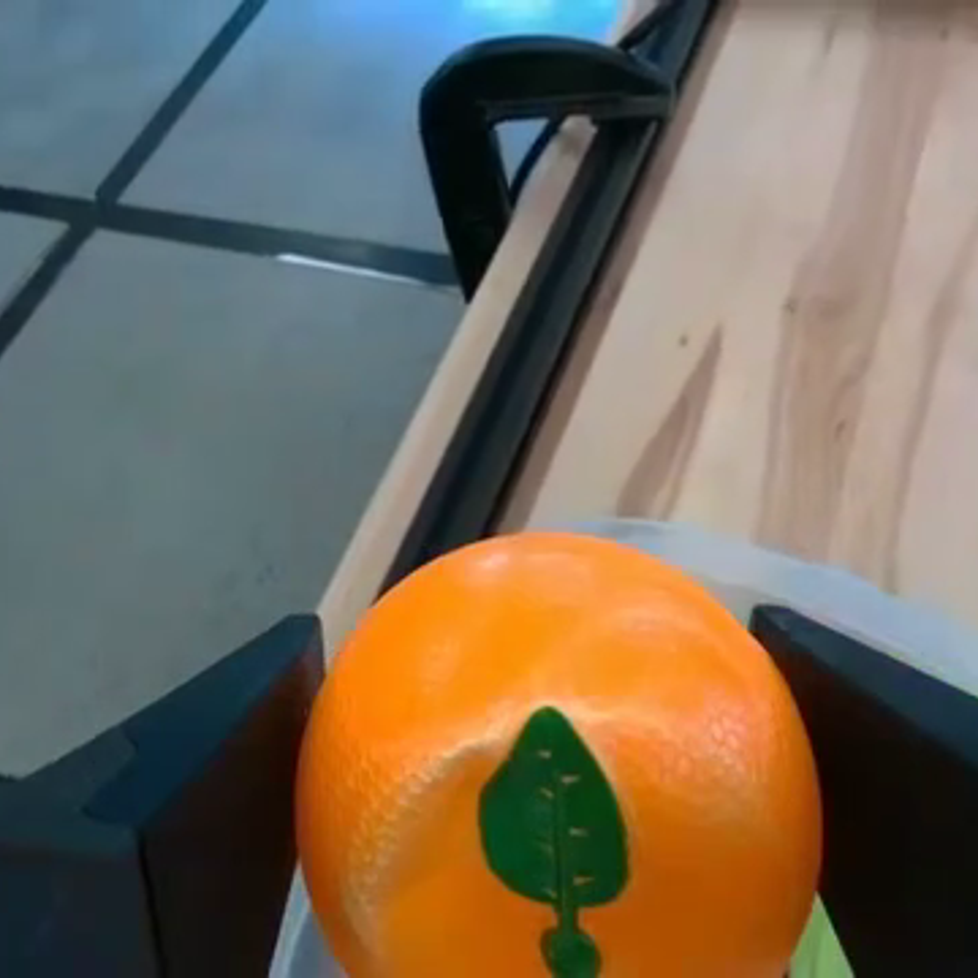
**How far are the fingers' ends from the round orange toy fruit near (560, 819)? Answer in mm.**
Approx. 37 mm.

